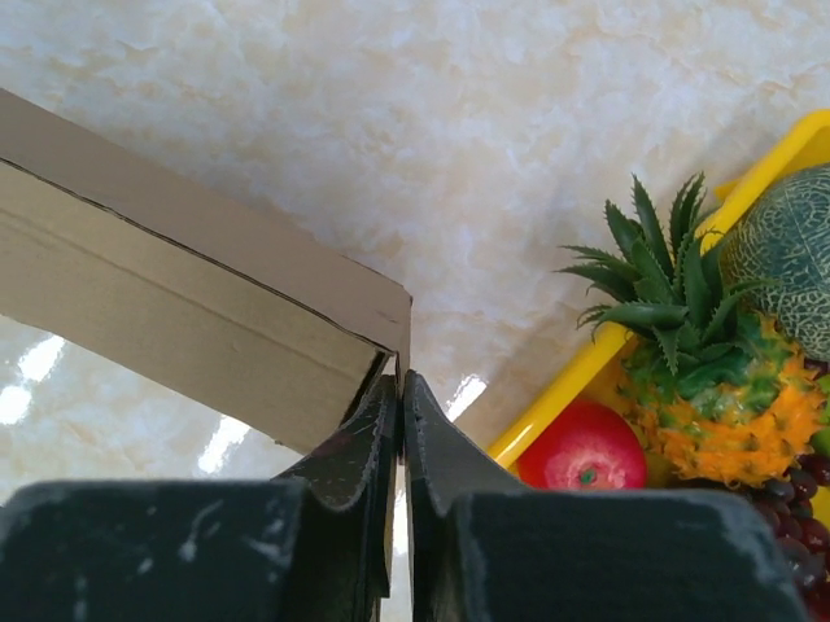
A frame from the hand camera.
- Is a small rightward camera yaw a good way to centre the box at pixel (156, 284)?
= no
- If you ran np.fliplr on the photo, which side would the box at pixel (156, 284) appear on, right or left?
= right
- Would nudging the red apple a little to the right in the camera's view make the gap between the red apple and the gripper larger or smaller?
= larger
